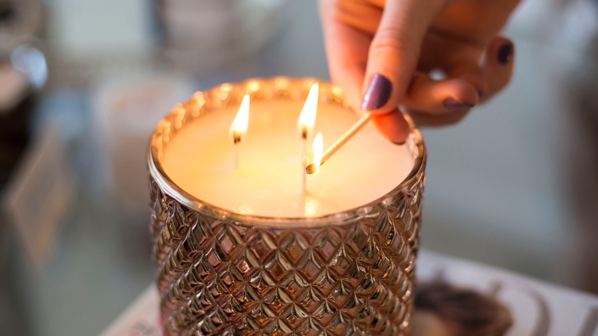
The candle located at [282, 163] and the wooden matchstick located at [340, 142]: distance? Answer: Around 34 mm.
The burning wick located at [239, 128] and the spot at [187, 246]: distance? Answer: Around 58 mm.
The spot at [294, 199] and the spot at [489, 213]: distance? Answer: Around 232 mm.
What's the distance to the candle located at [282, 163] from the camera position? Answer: Around 361 mm.
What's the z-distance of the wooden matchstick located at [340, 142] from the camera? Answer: Around 337 mm.
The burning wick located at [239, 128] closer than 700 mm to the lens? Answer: Yes.
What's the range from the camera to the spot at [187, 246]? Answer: Around 314 mm.
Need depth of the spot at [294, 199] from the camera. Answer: Around 331 mm.
